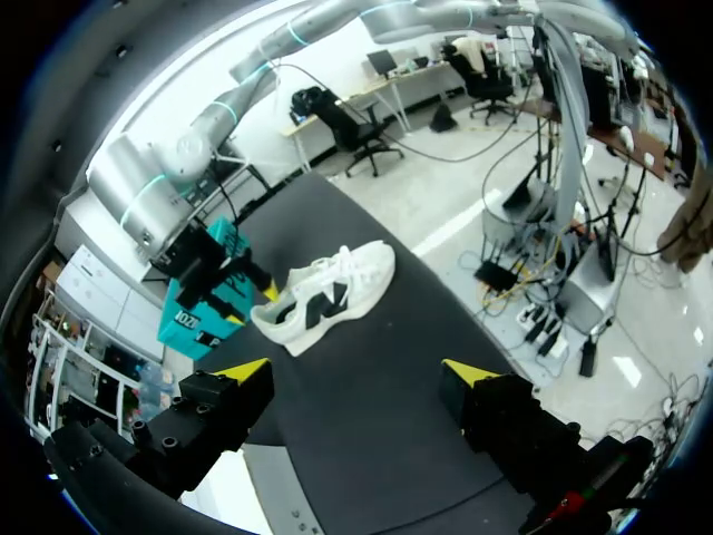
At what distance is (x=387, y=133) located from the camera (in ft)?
9.415

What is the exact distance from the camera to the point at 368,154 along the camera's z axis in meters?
2.254

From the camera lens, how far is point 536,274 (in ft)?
2.748

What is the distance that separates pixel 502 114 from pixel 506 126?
0.446m

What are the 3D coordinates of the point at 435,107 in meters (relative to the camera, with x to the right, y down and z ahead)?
(1.249, -2.671, 2.951)

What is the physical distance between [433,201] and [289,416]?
170.0 centimetres

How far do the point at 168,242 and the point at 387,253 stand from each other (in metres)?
0.358

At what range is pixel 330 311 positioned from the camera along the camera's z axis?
15.99 inches

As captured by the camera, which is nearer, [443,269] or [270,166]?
[443,269]

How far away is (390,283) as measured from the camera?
44.6cm

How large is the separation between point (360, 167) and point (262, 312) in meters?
2.467

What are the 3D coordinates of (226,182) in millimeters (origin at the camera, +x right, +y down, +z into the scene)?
(-1551, -1084, 2337)

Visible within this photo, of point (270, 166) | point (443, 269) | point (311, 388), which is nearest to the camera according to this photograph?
point (311, 388)

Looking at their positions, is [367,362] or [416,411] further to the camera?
[367,362]

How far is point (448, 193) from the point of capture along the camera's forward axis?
166.3cm

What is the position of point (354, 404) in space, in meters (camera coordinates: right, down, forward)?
(-0.004, 0.208, 0.336)

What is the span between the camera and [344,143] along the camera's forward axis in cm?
205.0

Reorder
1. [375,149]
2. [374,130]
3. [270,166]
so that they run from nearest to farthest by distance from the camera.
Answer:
[374,130] → [375,149] → [270,166]

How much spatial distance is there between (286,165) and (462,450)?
3.465 metres

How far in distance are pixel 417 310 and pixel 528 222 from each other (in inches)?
33.66

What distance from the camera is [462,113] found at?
8.094ft

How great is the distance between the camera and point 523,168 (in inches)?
57.52

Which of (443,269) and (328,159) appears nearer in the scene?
(443,269)
